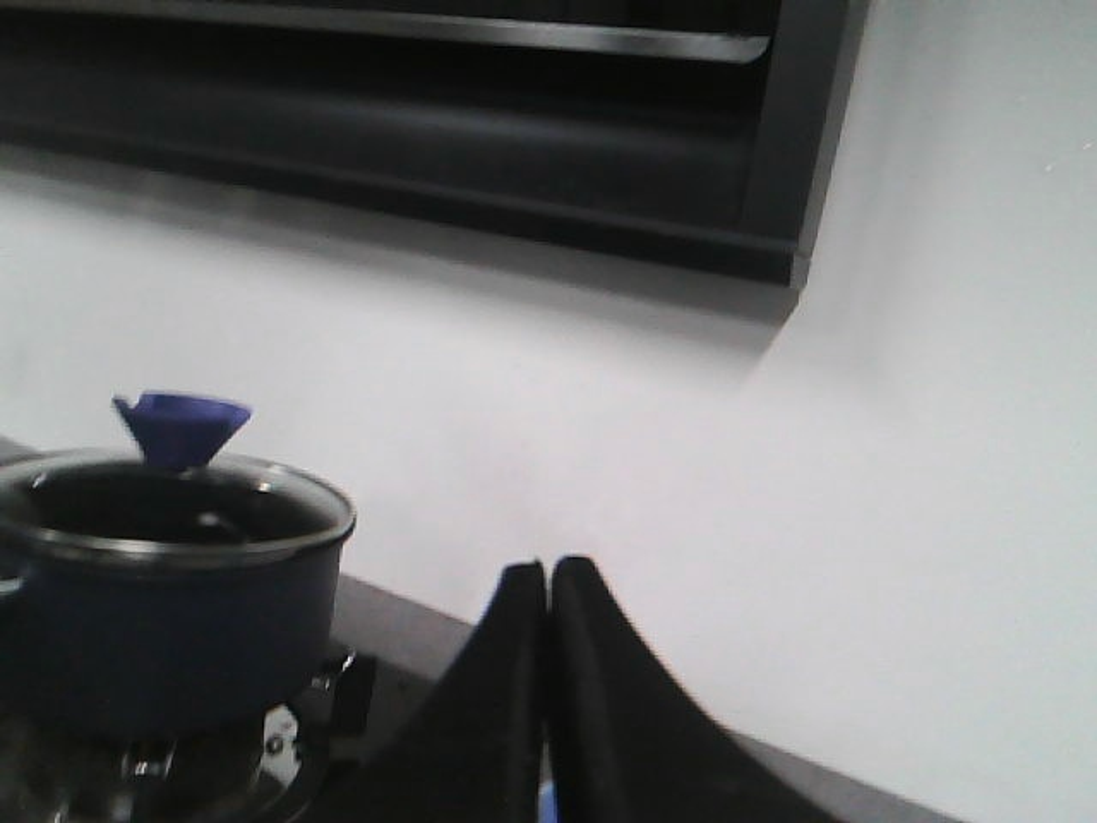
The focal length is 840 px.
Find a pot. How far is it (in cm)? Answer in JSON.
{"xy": [168, 592], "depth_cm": 34.2}
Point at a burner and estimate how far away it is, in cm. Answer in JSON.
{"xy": [230, 772], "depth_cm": 40.4}
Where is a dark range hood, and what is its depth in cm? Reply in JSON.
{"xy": [664, 132], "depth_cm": 52.5}
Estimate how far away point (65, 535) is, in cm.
33.9
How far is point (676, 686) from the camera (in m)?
0.082
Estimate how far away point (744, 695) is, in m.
0.568
